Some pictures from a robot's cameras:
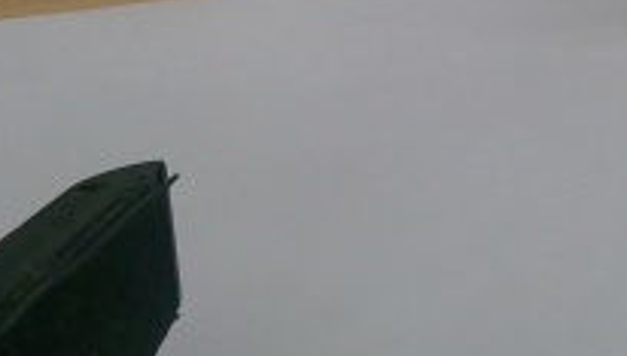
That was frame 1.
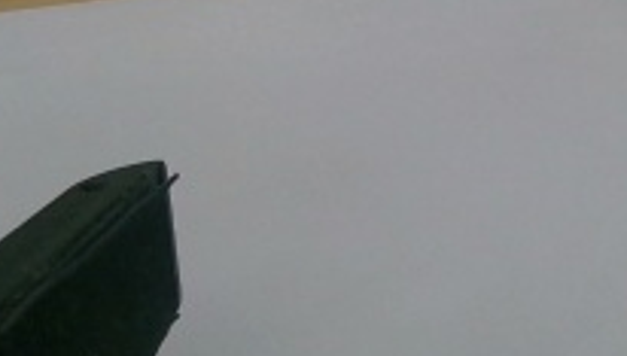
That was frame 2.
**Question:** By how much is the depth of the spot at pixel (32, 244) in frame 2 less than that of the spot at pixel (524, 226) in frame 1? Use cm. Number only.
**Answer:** 18.0

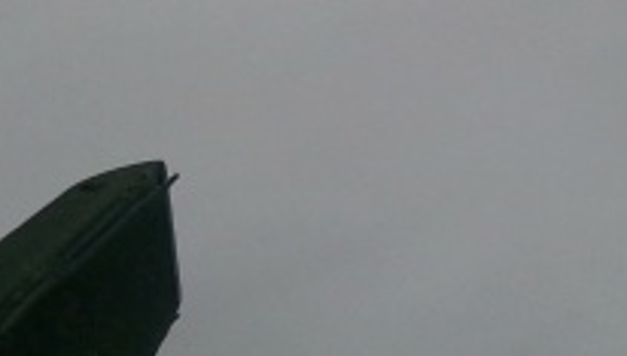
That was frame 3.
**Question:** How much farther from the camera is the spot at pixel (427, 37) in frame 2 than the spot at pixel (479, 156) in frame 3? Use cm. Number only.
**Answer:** 13.1

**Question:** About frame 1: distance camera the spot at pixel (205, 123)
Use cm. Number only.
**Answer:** 30.8

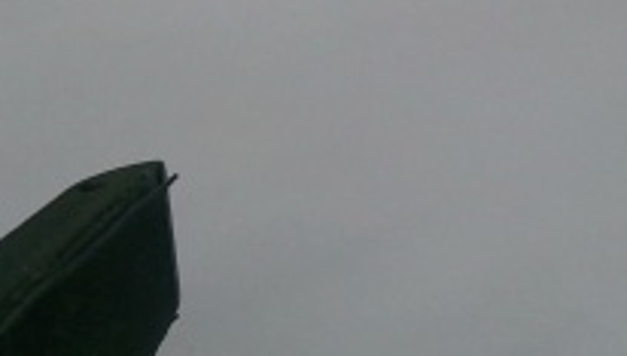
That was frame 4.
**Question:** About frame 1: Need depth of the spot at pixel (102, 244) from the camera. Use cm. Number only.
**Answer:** 7.8

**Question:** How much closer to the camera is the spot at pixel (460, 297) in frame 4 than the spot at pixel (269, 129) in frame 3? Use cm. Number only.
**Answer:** 5.8

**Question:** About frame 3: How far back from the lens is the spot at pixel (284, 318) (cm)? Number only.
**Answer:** 18.9

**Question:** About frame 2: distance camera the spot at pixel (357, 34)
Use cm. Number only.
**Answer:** 37.2

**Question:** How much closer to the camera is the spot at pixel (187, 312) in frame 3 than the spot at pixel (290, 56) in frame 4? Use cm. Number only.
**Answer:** 10.9

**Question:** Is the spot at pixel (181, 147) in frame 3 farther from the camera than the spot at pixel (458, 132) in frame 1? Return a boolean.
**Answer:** False

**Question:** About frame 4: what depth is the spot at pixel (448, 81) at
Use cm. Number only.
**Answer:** 28.4

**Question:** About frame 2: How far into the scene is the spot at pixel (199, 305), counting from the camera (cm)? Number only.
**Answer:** 21.8

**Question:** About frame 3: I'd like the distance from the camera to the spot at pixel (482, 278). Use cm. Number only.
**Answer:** 19.8

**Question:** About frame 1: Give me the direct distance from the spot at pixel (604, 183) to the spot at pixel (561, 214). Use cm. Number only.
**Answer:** 3.4

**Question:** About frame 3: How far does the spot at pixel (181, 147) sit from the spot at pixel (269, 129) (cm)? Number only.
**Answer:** 3.2

